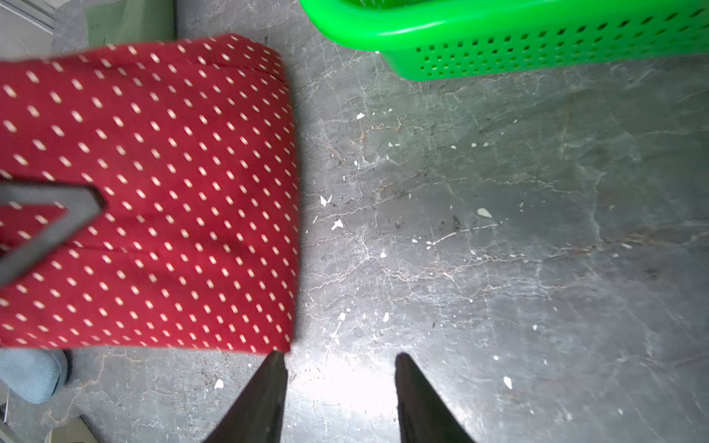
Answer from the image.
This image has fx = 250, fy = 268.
you're the gripper. is the olive green skirt at (130, 19) less than 90cm from your fingertips? -> yes
What is the fingertip distance to the green basket at (499, 45) in centimeters? -> 16.4cm
